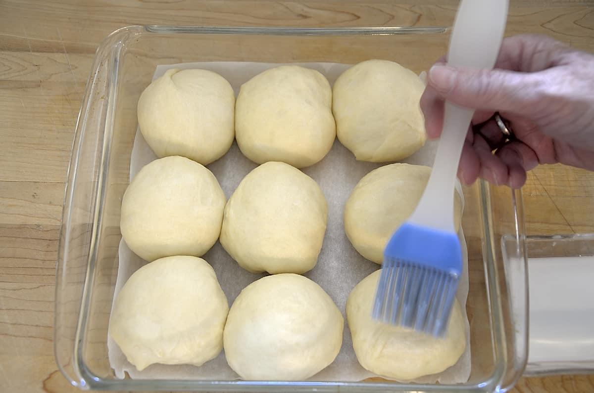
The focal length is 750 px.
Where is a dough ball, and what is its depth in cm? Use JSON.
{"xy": [282, 329], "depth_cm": 39.2}
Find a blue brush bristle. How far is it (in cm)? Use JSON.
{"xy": [419, 278], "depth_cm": 35.8}
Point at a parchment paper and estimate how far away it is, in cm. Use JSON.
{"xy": [327, 267], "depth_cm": 44.8}
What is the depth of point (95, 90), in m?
0.454
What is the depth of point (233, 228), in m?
0.432
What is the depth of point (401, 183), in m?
0.431
